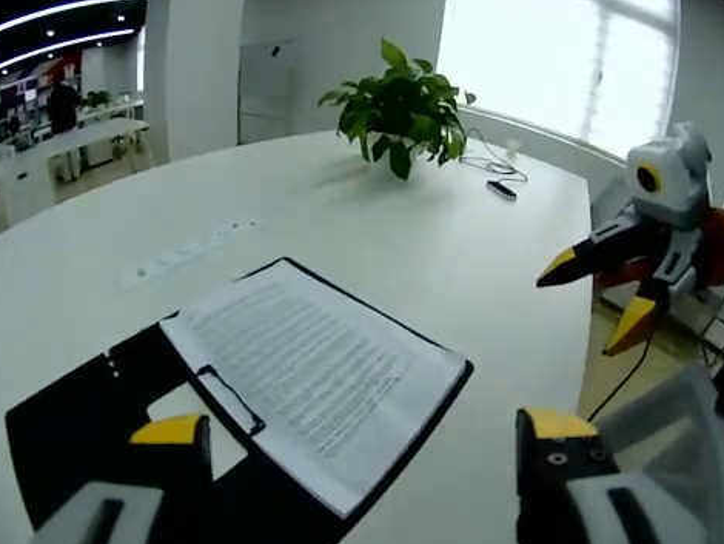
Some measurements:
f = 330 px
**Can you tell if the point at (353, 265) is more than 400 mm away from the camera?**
Yes

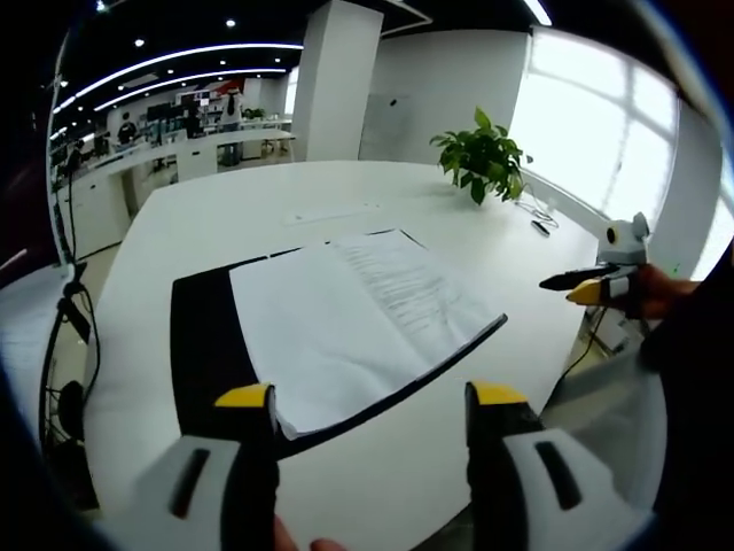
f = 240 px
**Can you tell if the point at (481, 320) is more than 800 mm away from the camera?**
No

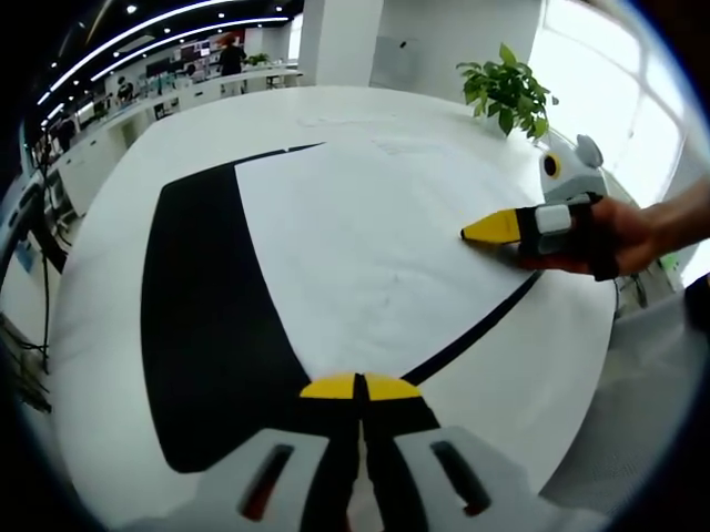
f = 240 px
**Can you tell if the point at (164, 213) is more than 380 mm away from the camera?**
No

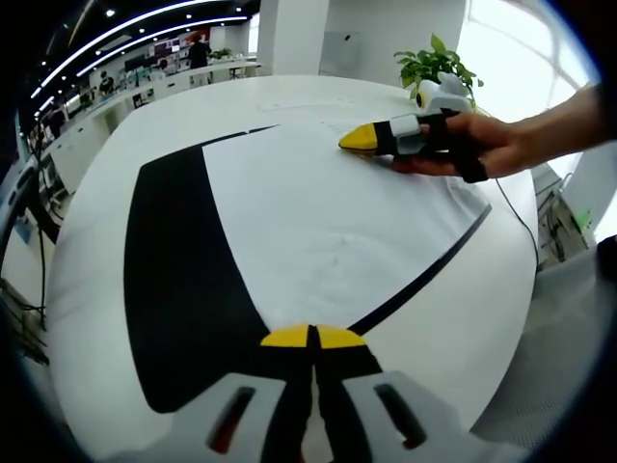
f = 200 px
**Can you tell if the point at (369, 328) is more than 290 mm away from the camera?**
No

